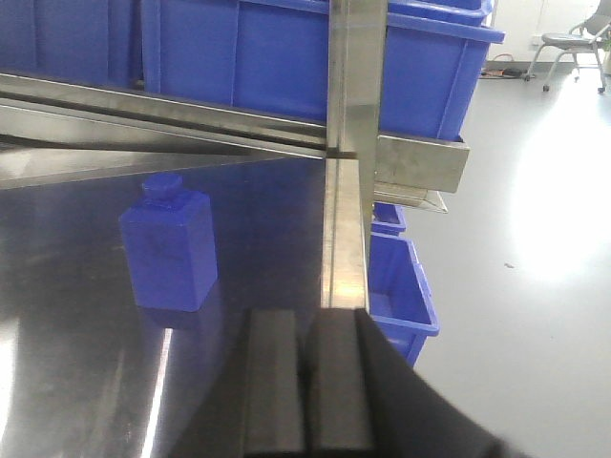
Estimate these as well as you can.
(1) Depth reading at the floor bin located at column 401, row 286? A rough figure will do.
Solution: 126 centimetres
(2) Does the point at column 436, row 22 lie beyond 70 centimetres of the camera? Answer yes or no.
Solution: no
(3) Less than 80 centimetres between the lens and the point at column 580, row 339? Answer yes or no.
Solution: no
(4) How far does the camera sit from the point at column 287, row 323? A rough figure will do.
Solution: 10 centimetres
